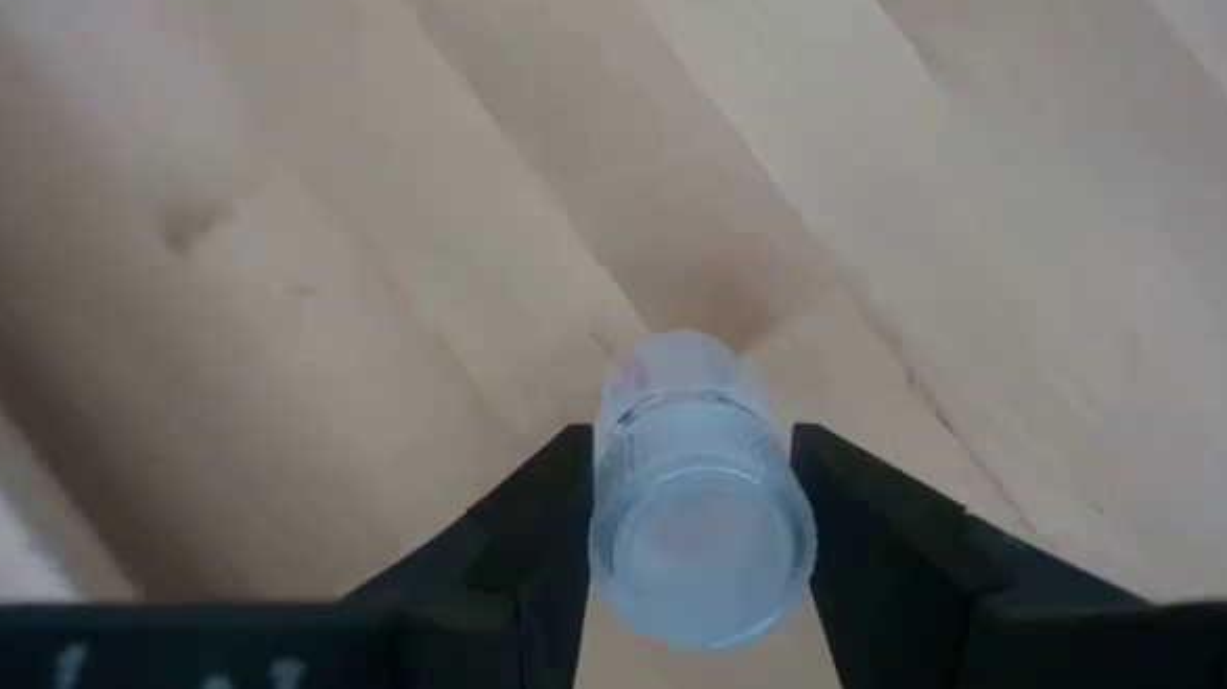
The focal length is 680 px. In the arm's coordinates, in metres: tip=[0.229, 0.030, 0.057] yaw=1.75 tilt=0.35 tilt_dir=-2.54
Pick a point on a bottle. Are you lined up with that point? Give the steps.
Bottle: pixel (702, 532)
Where the gripper would land: (700, 458)
Gap right in the picture: about 0.001 m
Gap up in the picture: about -0.004 m
Picture right, in the arm's axes = (cos(yaw), sin(yaw)) = (cos(1.75), sin(1.75)) = (-0.178, 0.984)
Picture up, in the arm's axes = (-sin(yaw), cos(yaw)) = (-0.984, -0.178)
Move = gap right * picture right + gap up * picture up = 0.001 * (-0.178, 0.984) + (-0.004) * (-0.984, -0.178) = (0.004, 0.002) m
Target = tip + move = (0.229, 0.030) + (0.004, 0.002) = (0.233, 0.032) m
Distance to move = sqrt(0.004^2 + 0.002^2) = 0.004 m
Lined up (within 0.02 m)? 0.004 < 0.02, so yes
